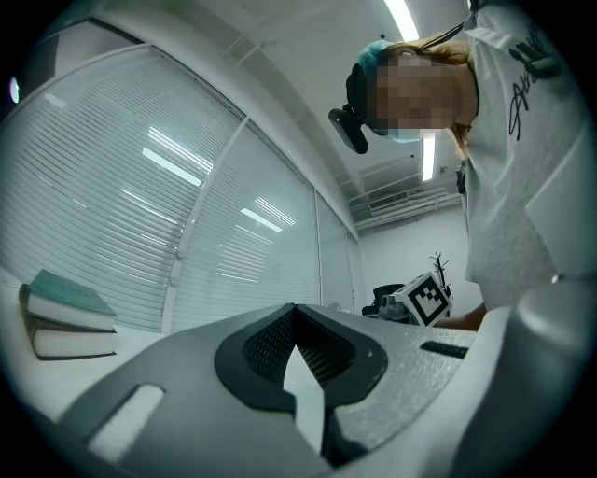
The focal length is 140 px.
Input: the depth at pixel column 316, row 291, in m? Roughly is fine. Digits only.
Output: 1.17
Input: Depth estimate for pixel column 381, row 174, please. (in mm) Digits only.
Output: 2710
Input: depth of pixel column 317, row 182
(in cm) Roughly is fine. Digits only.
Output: 194
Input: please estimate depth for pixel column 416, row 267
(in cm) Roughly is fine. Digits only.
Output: 257
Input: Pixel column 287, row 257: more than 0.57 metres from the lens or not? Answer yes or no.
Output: yes
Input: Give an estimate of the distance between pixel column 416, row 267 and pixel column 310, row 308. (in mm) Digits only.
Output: 3689
